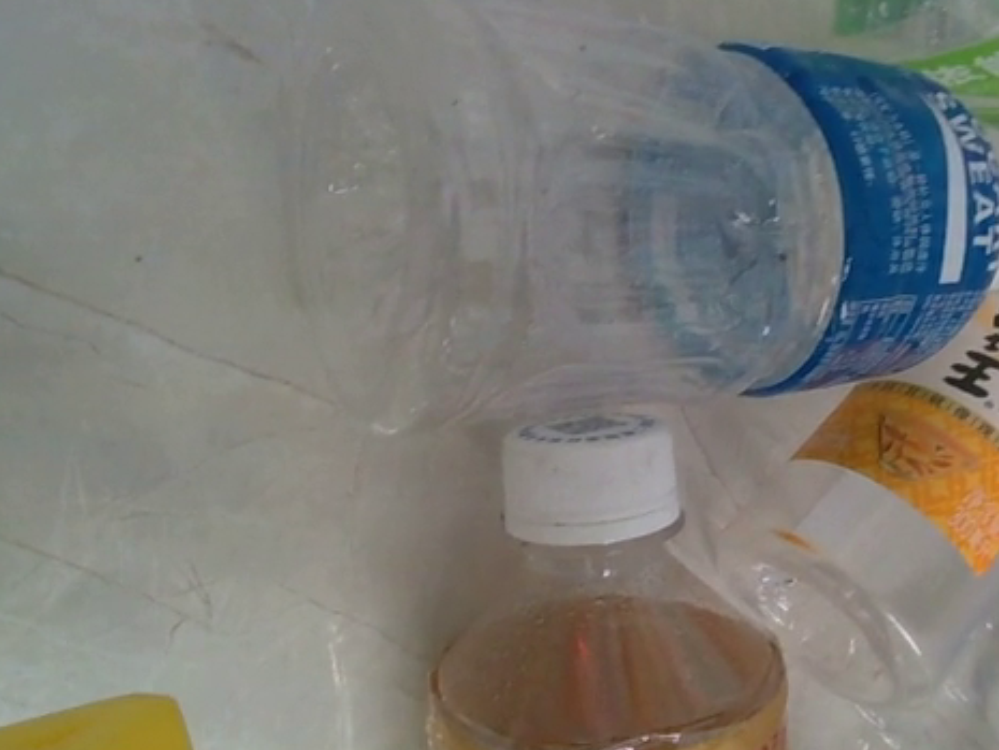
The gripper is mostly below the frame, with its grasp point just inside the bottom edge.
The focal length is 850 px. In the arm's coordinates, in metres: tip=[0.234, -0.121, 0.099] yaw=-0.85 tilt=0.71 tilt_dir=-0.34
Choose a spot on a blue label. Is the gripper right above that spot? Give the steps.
Blue label: pixel (914, 160)
Spot straight below the gripper: (349, 564)
Gap right in the image ≈ 0.078 m
Gap up in the image ≈ 0.072 m
Image right, in the arm's axes = (cos(yaw), sin(yaw)) = (cos(-0.85), sin(-0.85)) = (0.660, -0.751)
Image up, in the arm's axes = (-sin(yaw), cos(yaw)) = (0.751, 0.660)
Move = gap right × image right + gap up × image up = 0.078 × (0.660, -0.751) + 0.072 × (0.751, 0.660) = (0.106, -0.011) m
Goal = tip + move = (0.234, -0.121) + (0.106, -0.011) = (0.340, -0.132) m
Length of the move = √(0.106² + (-0.011)²) = 0.107 m
Lined up (within 0.02 m)? 0.107 ≥ 0.02, so no
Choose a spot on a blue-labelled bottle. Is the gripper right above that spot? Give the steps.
Blue-labelled bottle: pixel (561, 211)
Spot straight below the gripper: (349, 564)
Gap right in the image ≈ 0.014 m
Gap up in the image ≈ 0.060 m
Image right, in the arm's axes = (cos(yaw), sin(yaw)) = (cos(-0.85), sin(-0.85)) = (0.660, -0.751)
Image up, in the arm's axes = (-sin(yaw), cos(yaw)) = (0.751, 0.660)
Move = gap right × image right + gap up × image up = 0.014 × (0.660, -0.751) + 0.060 × (0.751, 0.660) = (0.054, 0.029) m
Goal = tip + move = (0.234, -0.121) + (0.054, 0.029) = (0.288, -0.092) m
Length of the move = √(0.054² + 0.029²) = 0.061 m
Lined up (within 0.02 m)? 0.061 ≥ 0.02, so no
